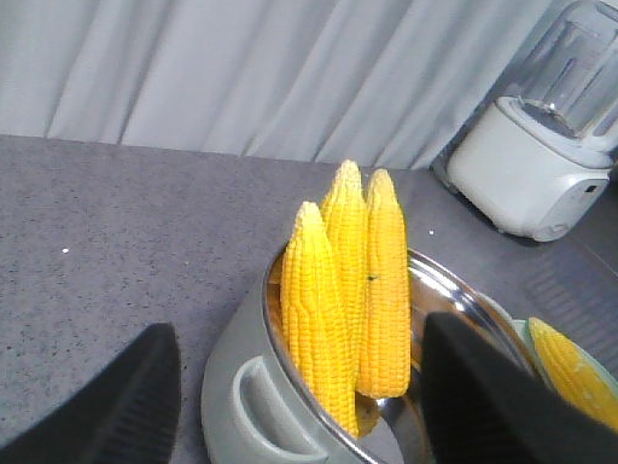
<question>What offset, measured in the gripper's frame, separates the fingertips from the pot? Use a full sentence.</question>
<answer>The move that takes the tool tip to the pot, in its own frame, is 4 mm left, 179 mm down and 154 mm forward.</answer>
